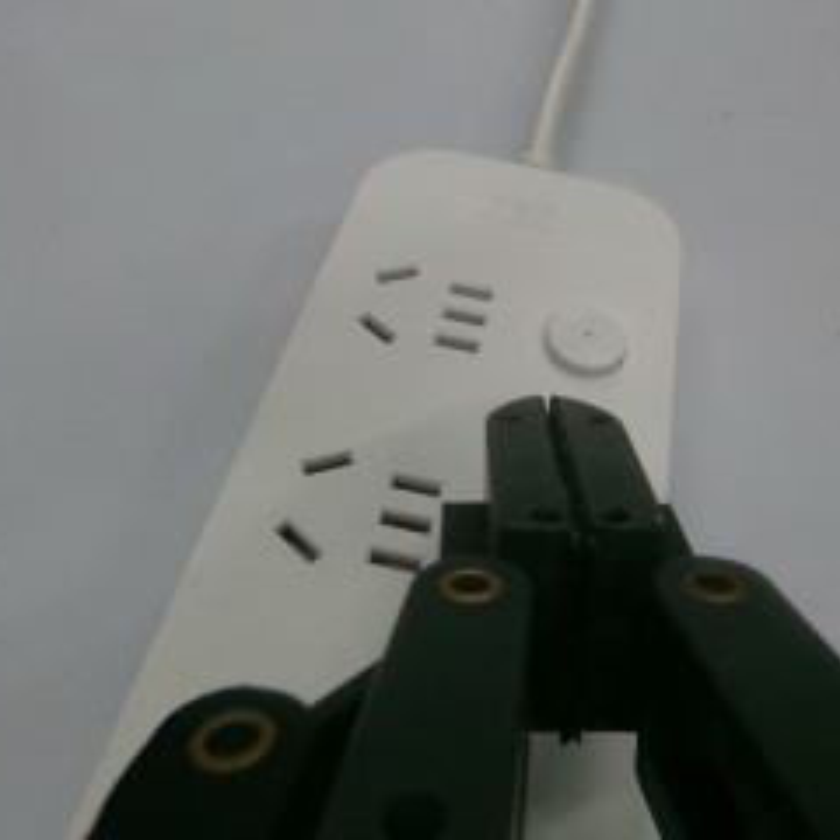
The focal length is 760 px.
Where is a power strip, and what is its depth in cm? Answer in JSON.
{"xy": [428, 421], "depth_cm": 12.5}
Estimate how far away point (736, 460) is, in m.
0.16
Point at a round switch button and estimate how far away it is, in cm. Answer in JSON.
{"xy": [586, 337], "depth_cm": 13.6}
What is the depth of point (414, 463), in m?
0.12
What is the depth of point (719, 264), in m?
0.20
